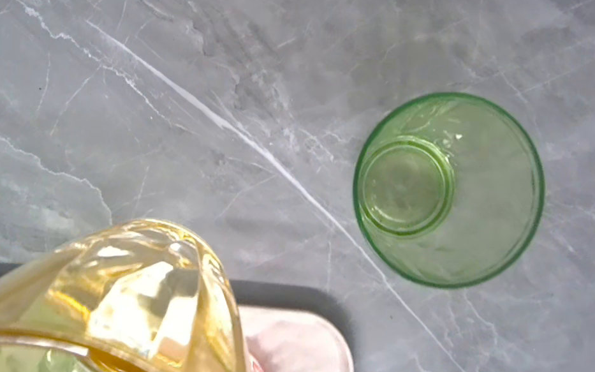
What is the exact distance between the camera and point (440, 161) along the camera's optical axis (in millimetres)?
292

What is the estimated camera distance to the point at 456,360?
0.29 m

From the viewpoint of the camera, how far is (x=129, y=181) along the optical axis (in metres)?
0.30

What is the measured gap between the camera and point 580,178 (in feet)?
0.97

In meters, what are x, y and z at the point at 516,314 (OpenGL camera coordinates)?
(0.139, -0.078, -0.295)

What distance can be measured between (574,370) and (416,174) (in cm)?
15.3

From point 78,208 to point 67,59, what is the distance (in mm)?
102

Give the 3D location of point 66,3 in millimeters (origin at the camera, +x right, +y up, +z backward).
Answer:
(-167, 124, -295)

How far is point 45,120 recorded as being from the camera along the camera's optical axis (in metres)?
0.30

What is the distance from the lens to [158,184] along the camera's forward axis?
0.30m

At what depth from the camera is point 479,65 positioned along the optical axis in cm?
29.5

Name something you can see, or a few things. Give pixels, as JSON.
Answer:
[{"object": "short green glass", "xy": [449, 191]}]

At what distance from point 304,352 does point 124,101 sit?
20.6cm

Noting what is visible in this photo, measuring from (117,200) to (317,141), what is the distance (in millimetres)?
147

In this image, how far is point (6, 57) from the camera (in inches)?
11.64
